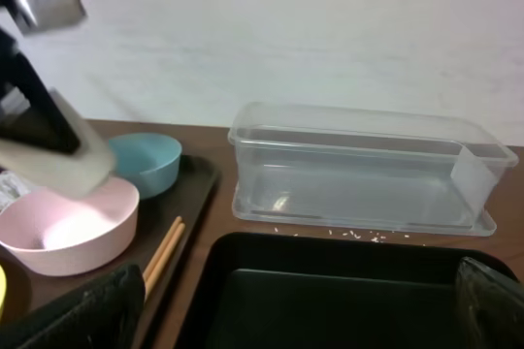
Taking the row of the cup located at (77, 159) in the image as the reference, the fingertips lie below it.
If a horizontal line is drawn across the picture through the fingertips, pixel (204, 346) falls below it.
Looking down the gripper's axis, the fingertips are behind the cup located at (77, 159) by 17 centimeters.
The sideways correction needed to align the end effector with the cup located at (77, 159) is 18 centimeters to the left.
